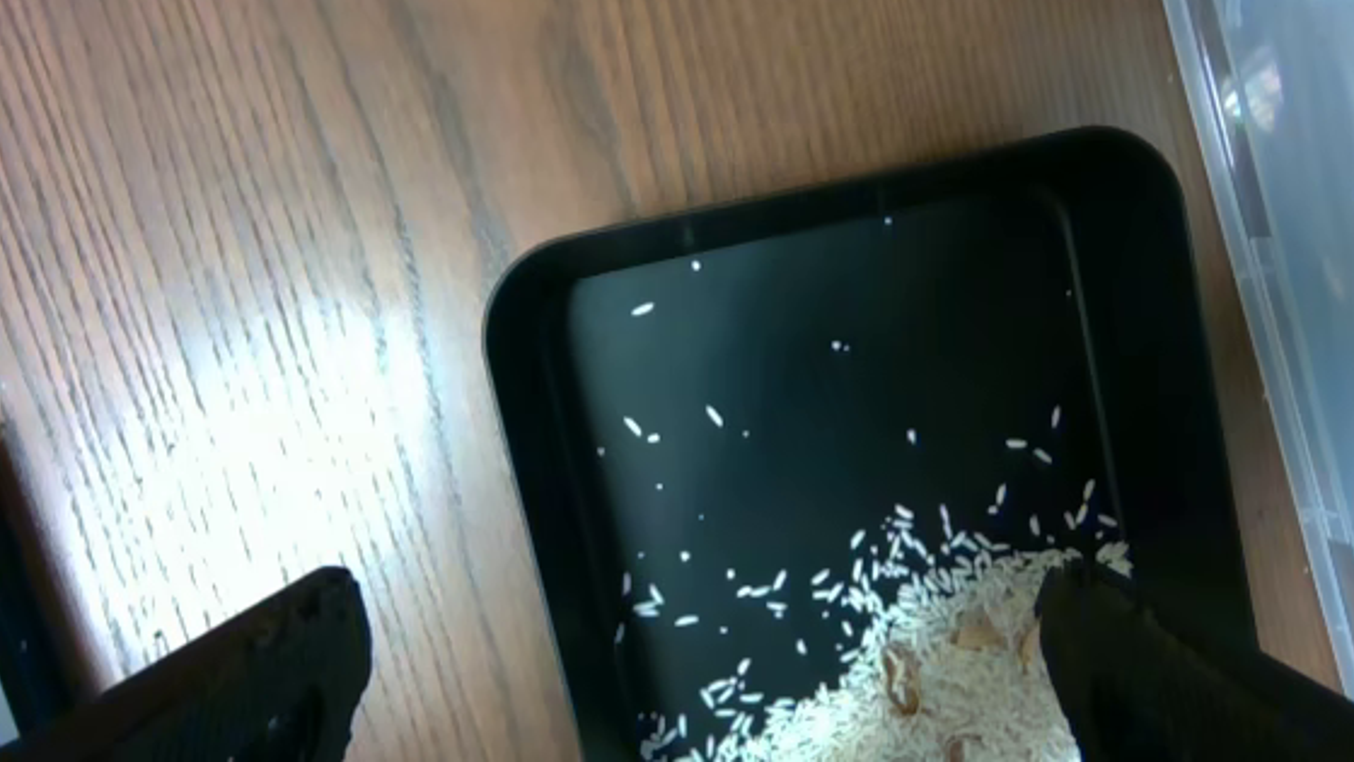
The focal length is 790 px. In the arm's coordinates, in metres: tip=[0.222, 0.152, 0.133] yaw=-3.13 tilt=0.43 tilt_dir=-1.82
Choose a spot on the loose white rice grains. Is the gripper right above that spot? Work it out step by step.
Loose white rice grains: pixel (936, 642)
Spot straight below the gripper: (641, 419)
Error right in the picture ≈ 0.094 m
Error up in the picture ≈ -0.071 m
Picture right, in the arm's axes = (cos(yaw), sin(yaw)) = (cos(-3.13), sin(-3.13)) = (-1.000, -0.012)
Picture up, in the arm's axes = (-sin(yaw), cos(yaw)) = (0.012, -1.000)
Move = error right · picture right + error up · picture up = 0.094 · (-1.000, -0.012) + (-0.071) · (0.012, -1.000) = (-0.095, 0.070) m
New position = tip + move = (0.222, 0.152) + (-0.095, 0.070) = (0.127, 0.222) m
Distance to move = √((-0.095)² + 0.070²) = 0.118 m
Lined up (within 0.02 m)? 0.118 ≥ 0.02, so no
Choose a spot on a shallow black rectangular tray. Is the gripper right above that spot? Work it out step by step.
Shallow black rectangular tray: pixel (530, 472)
Spot straight below the gripper: (641, 419)
Error right in the picture ≈ -0.031 m
Error up in the picture ≈ -0.011 m
Picture right, in the arm's axes = (cos(yaw), sin(yaw)) = (cos(-3.13), sin(-3.13)) = (-1.000, -0.012)
Picture up, in the arm's axes = (-sin(yaw), cos(yaw)) = (0.012, -1.000)
Move = error right · picture right + error up · picture up = -0.031 · (-1.000, -0.012) + (-0.011) · (0.012, -1.000) = (0.031, 0.011) m
New position = tip + move = (0.222, 0.152) + (0.031, 0.011) = (0.253, 0.163) m
Distance to move = √(0.031² + 0.011²) = 0.033 m
Lined up (within 0.02 m)? 0.033 ≥ 0.02, so no
